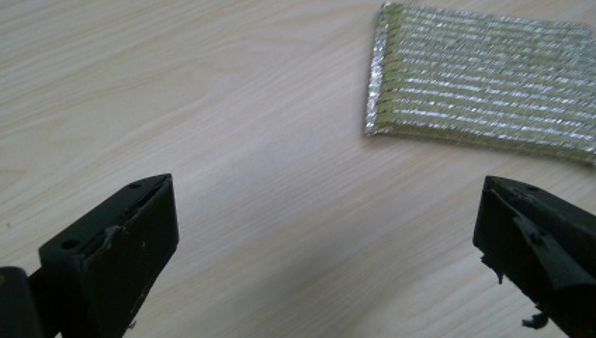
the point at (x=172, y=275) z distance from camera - 153 mm
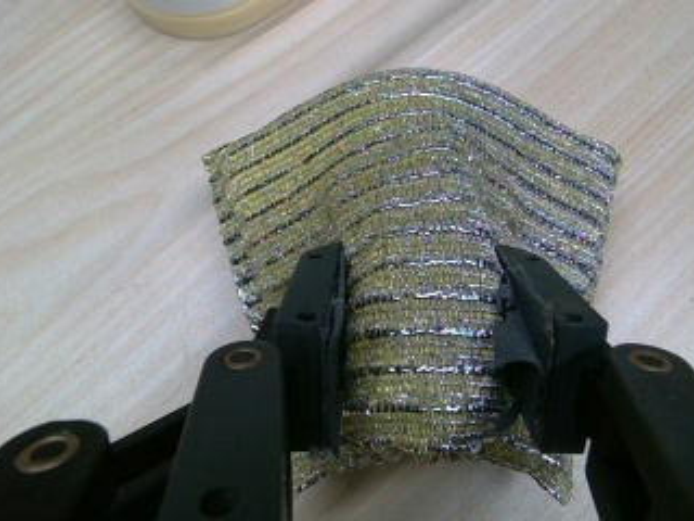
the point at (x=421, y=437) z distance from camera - 83 mm
